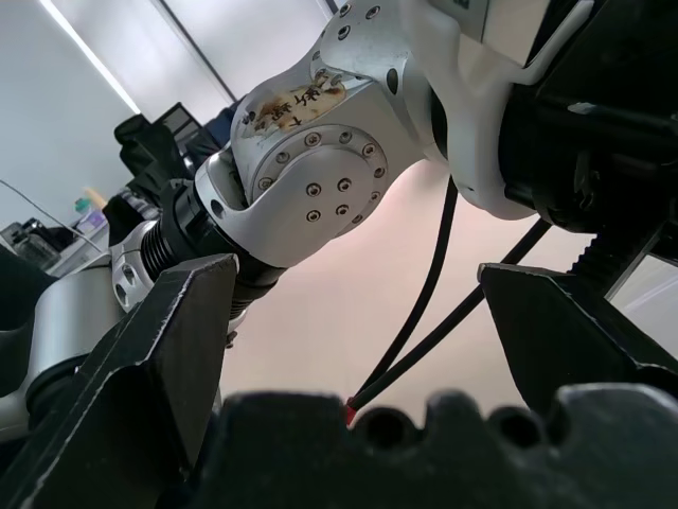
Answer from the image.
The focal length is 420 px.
Q: Range to the spot at (188, 276), in meters? Roughly is fine.
A: It's about 0.08 meters away.
Q: Report the depth value at the spot at (441, 127). In meters, please. Roughly is fine.
A: Somewhere near 0.13 meters.
Q: how much deeper in the frame is the spot at (280, 220) than the spot at (482, 190)
In meters, please. Roughly is fine.
A: The spot at (280, 220) is farther by 0.05 meters.
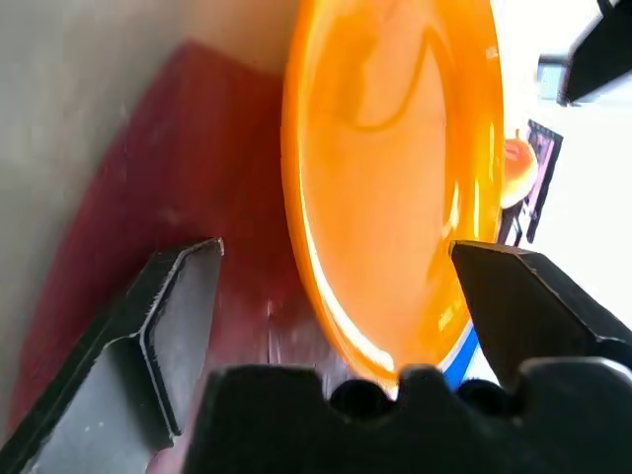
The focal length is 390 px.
Q: Range to the spot at (405, 296), in meters? Roughly is fine.
A: It's about 0.18 meters away.
Q: Report the depth value at the spot at (392, 321). In meters, please. Roughly is fine.
A: Somewhere near 0.17 meters.
Q: how much deeper in the frame is the spot at (347, 283) than the spot at (127, 156)
In meters, please. Roughly is fine.
A: The spot at (347, 283) is farther by 0.06 meters.
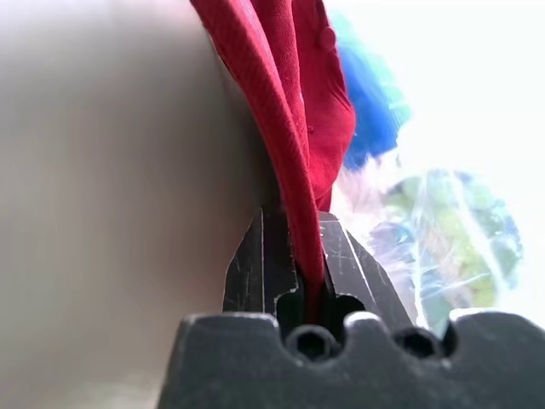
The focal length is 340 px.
Q: Range to the spot at (347, 281), in meters? Roughly is fine.
A: It's about 0.06 meters away.
Q: Report the depth value at the spot at (239, 251). In meters, please. Roughly is fine.
A: Somewhere near 0.07 meters.
Q: how much deeper in the frame is the spot at (34, 233) than the spot at (403, 360)
In meters, please. Roughly is fine.
A: The spot at (34, 233) is farther by 0.03 meters.
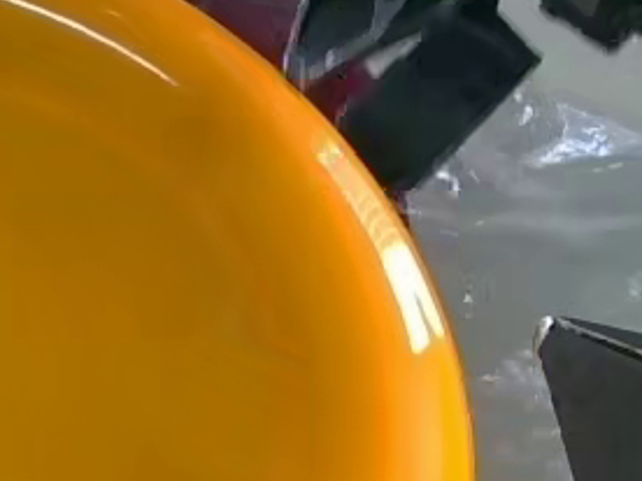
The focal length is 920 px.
Q: Range to the spot at (301, 194), in meters? Roughly is fine.
A: It's about 0.21 meters away.
Q: Report the depth value at the spot at (308, 203). In meters, please. Roughly is fine.
A: Somewhere near 0.21 meters.
